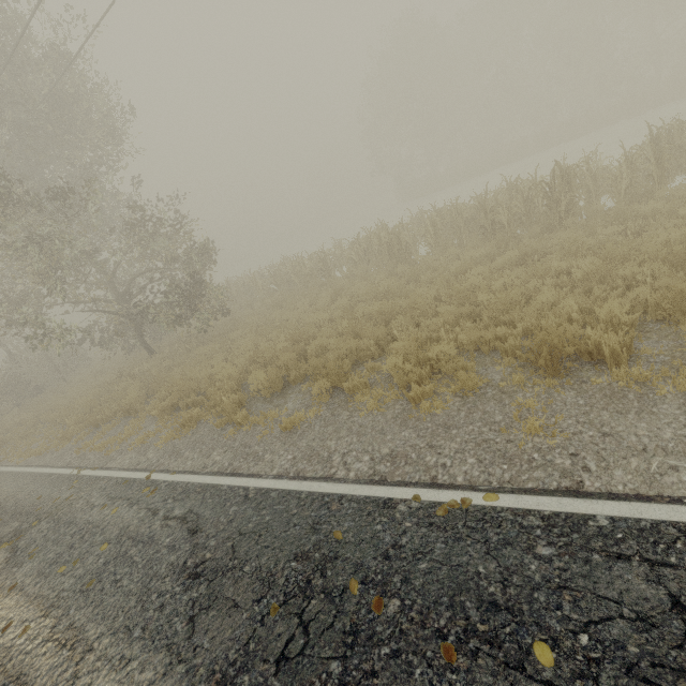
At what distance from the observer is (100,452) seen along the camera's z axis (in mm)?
9719

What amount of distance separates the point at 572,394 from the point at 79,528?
8.42 metres

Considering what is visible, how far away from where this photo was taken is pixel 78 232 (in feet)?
37.8

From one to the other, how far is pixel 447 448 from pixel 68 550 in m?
6.44

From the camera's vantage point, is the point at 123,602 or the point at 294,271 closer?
the point at 123,602

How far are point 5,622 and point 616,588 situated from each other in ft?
24.2

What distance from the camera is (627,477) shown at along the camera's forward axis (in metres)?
3.33

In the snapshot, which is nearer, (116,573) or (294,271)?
(116,573)

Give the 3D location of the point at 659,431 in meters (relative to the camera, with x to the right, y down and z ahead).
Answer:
(3.35, 0.94, 3.63)

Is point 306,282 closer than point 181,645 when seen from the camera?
No

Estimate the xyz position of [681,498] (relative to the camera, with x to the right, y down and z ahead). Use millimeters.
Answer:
(2904, 1339, 2945)

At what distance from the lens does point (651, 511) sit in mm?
2891

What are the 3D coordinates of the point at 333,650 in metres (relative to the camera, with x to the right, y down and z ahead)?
(-0.08, 2.58, 2.88)

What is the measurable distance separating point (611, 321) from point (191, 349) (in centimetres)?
1540

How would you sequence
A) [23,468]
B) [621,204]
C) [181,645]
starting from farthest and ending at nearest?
1. [23,468]
2. [621,204]
3. [181,645]

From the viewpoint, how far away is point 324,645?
2.94 m

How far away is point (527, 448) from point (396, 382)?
2398mm

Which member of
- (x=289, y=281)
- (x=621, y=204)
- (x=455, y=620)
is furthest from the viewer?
(x=289, y=281)

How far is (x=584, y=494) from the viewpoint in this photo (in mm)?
3279

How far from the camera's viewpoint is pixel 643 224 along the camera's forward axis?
7984 mm

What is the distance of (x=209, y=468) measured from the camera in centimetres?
654

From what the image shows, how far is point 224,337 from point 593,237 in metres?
13.5
